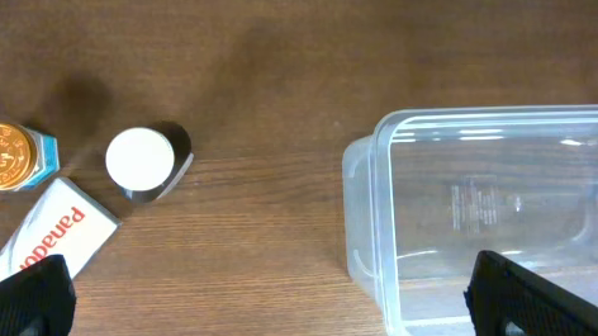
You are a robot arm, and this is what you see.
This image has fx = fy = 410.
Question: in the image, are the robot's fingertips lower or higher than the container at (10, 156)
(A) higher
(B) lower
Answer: B

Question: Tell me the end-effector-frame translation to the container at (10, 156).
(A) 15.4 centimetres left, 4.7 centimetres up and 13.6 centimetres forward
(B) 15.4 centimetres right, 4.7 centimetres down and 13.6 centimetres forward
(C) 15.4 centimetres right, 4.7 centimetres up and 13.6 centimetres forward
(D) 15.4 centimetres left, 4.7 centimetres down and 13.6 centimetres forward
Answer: D

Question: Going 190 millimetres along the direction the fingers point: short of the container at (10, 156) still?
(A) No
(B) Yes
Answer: A

